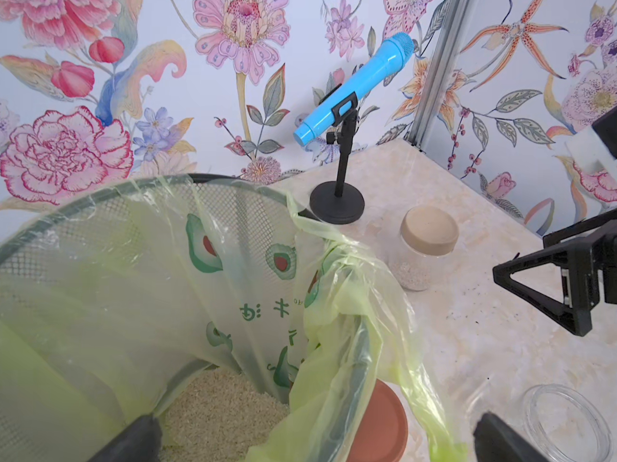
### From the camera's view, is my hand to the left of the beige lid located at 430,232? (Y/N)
Y.

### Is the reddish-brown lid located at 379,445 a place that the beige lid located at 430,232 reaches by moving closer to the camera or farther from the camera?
Closer.

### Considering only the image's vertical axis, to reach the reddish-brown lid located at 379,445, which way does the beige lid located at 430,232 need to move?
Down.

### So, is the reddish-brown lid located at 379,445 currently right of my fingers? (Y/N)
Y.

